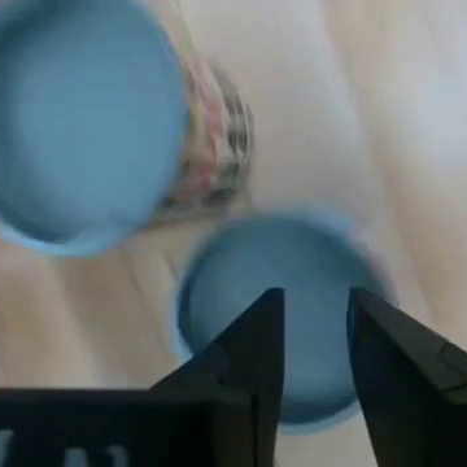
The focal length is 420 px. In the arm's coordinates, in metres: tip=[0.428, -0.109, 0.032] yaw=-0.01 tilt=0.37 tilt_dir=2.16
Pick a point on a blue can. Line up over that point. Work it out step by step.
Blue can: at (315, 301)
Spot straight below the gripper: (332, 284)
Error right in the picture ≈ -0.006 m
Error up in the picture ≈ -0.007 m
Picture right, in the arm's axes = (cos(yaw), sin(yaw)) = (cos(-0.01), sin(-0.01)) = (1.000, -0.010)
Picture up, in the arm's axes = (-sin(yaw), cos(yaw)) = (0.010, 1.000)
Move = error right * picture right + error up * picture up = -0.006 * (1.000, -0.010) + (-0.007) * (0.010, 1.000) = (-0.006, -0.007) m
Target = tip + move = (0.428, -0.109) + (-0.006, -0.007) = (0.422, -0.116) m
Length of the move = sqrt((-0.006)^2 + (-0.007)^2) = 0.009 m
Lined up before the move (within 0.02 m)? 0.009 < 0.02, so yes
